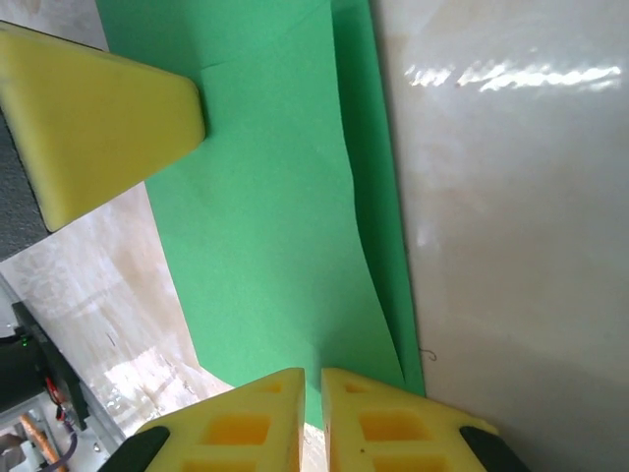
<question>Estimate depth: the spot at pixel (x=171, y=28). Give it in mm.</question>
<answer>Roughly 89 mm.</answer>
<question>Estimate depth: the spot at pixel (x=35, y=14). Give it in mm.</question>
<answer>Roughly 149 mm.</answer>
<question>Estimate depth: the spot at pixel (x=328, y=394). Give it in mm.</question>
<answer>Roughly 77 mm.</answer>
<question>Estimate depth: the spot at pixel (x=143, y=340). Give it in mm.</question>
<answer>Roughly 177 mm.</answer>
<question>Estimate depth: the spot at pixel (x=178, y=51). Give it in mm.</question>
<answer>Roughly 91 mm.</answer>
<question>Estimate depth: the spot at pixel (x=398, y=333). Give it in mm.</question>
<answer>Roughly 72 mm.</answer>
